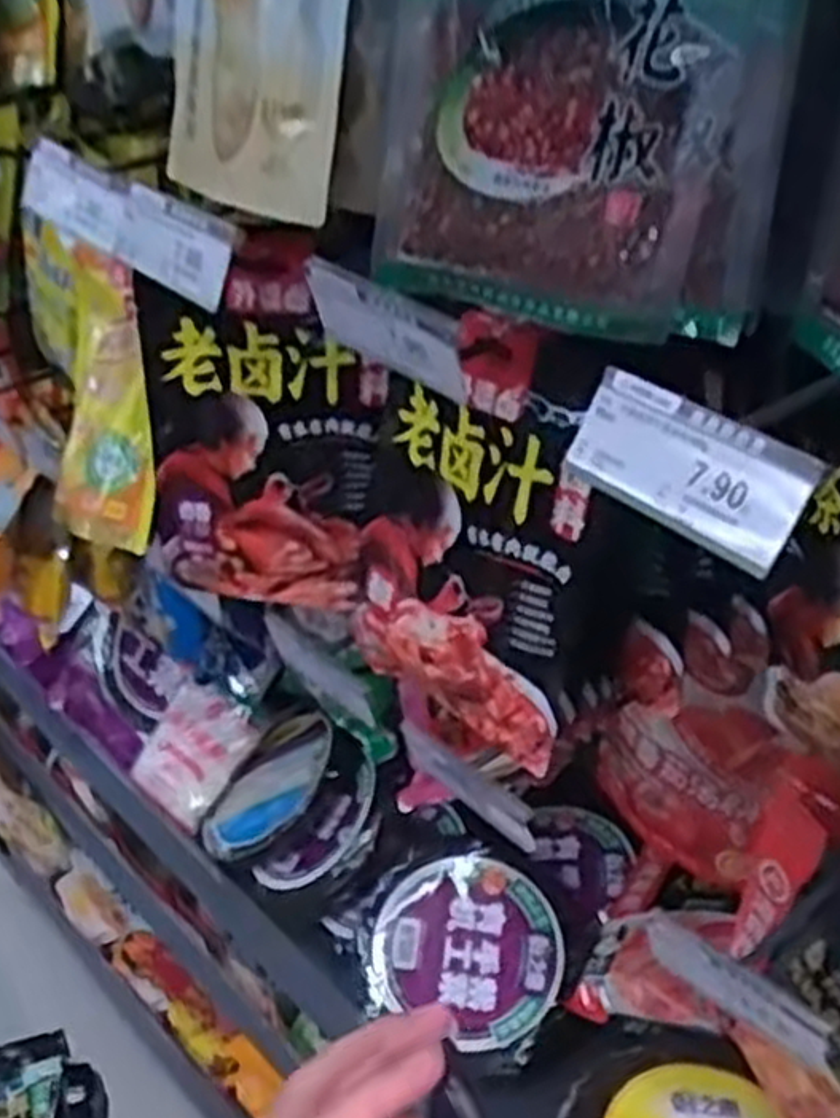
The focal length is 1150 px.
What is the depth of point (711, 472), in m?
0.418
